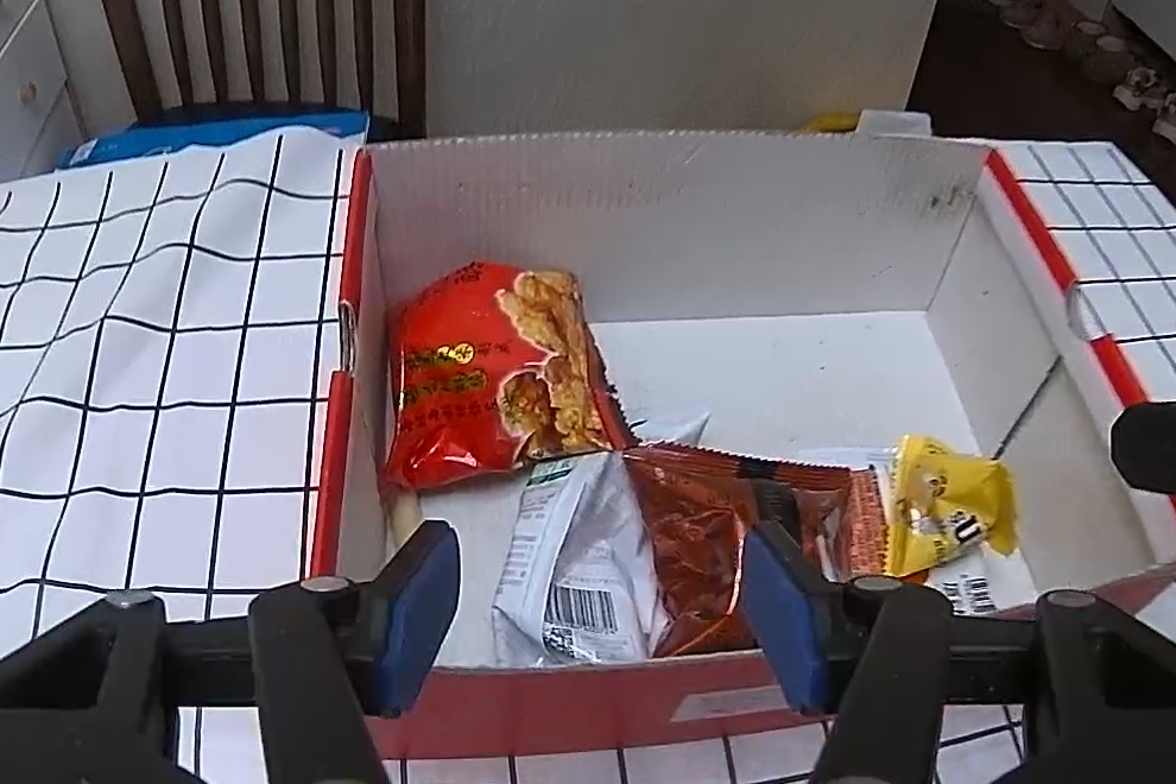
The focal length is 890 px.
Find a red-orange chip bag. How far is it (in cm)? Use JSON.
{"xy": [493, 381], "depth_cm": 33.4}
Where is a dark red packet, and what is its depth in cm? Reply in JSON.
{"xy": [695, 548], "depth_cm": 30.6}
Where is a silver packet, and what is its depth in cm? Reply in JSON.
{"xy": [576, 571], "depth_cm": 31.1}
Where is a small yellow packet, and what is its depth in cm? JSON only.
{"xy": [950, 500], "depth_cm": 30.0}
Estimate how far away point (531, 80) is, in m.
1.244
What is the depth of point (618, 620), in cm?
30.0
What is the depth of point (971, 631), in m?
0.092
